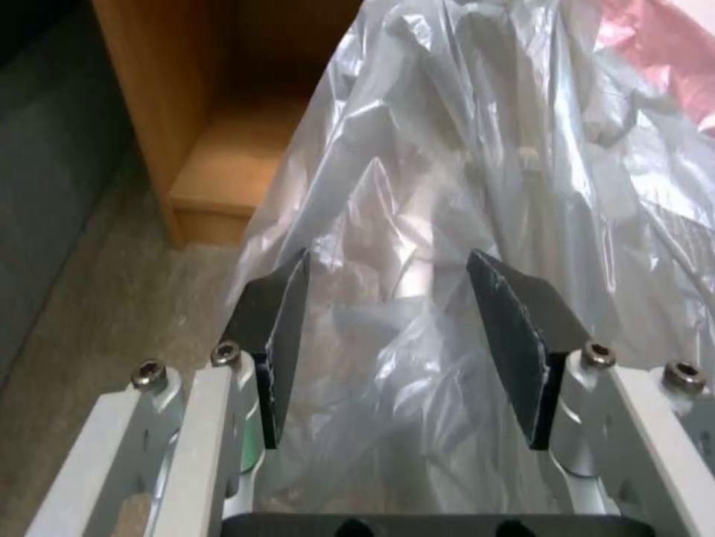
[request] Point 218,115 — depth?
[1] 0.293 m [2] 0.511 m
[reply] [2]
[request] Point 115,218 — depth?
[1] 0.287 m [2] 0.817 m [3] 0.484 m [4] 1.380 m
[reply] [3]
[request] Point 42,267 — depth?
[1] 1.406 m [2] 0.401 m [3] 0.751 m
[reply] [2]
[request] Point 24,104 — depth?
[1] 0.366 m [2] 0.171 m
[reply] [1]
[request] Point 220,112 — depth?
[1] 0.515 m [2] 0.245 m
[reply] [1]
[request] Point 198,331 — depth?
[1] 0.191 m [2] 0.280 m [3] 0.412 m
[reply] [3]
